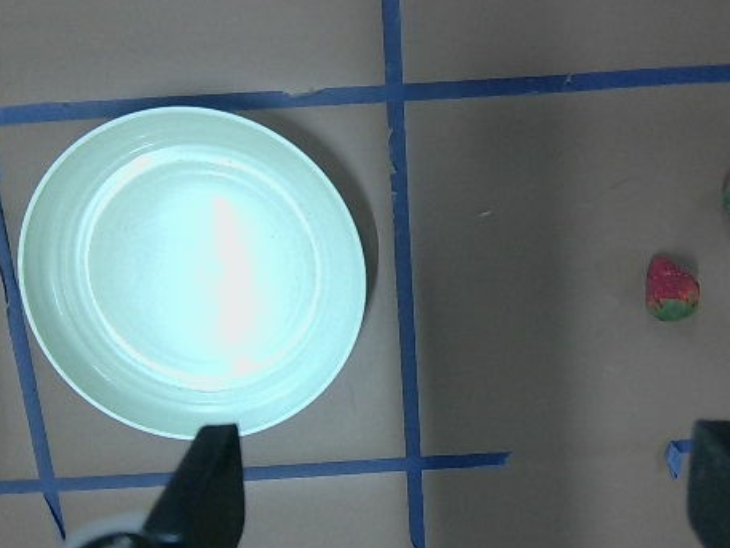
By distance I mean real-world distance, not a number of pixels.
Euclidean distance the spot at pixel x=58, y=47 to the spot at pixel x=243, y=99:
10.5 cm.
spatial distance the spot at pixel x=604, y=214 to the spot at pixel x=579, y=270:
3.7 cm.
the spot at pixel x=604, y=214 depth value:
44.1 cm.
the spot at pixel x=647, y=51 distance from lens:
41.4 cm.
